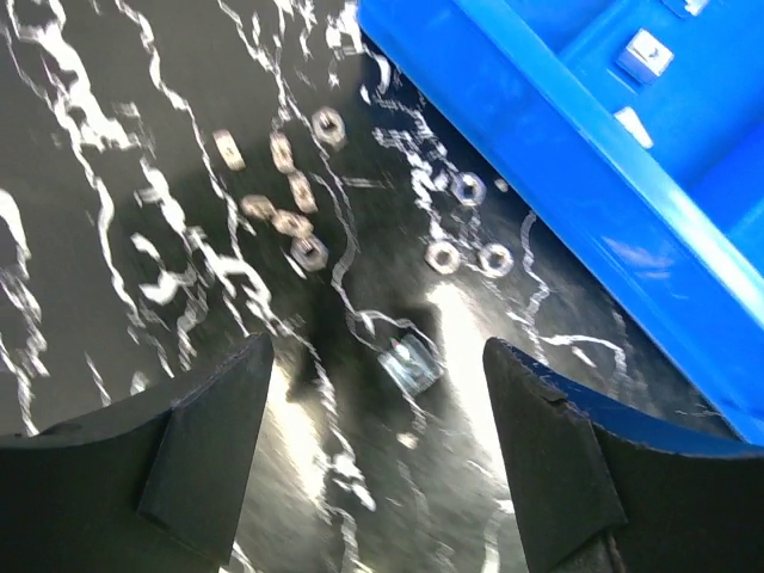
the silver nut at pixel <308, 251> is the destination; in depth from the camera, the bright blue rectangular plastic tray at pixel <664, 220> goes farther
The gripper is, relative to the silver nut in this image, on the right.
In this picture, the bright blue rectangular plastic tray at pixel <664, 220> is positioned, with respect to the silver nut, to the right.
